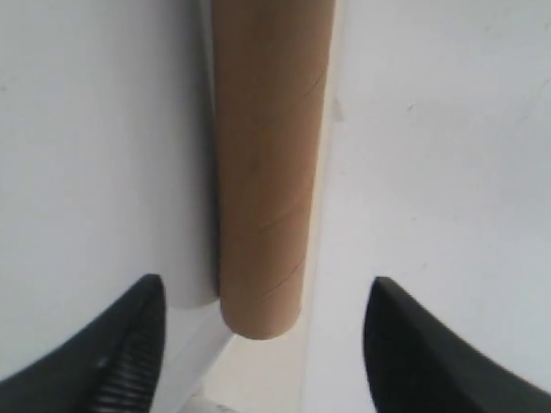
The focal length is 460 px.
How much farther the point at (419,94) is than the point at (56,317) from the camera: 0.21 metres.
From the camera's viewpoint, the farther of the point at (241,158) and the point at (236,390) is the point at (236,390).
From the lens, the point at (146,23) is about 0.18 metres away.
The image puts the point at (22,303) at a depth of 0.16 metres.
